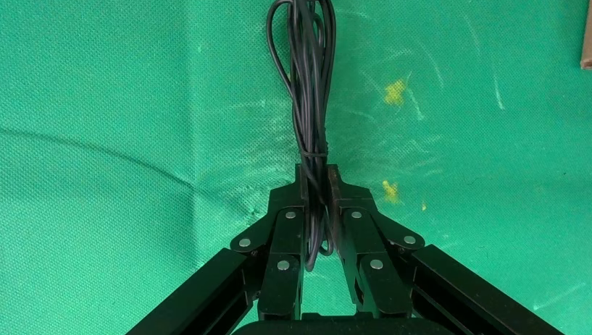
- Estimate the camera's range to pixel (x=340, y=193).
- 13.0 centimeters
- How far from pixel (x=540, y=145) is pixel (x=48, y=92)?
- 28.0 centimeters
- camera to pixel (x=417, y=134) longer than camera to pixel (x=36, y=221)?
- yes
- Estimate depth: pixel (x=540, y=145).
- 20.6 centimeters
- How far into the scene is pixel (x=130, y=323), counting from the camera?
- 16.6 centimeters
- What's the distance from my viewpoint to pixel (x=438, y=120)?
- 18.6 centimeters
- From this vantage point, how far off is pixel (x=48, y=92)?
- 14.1 centimeters
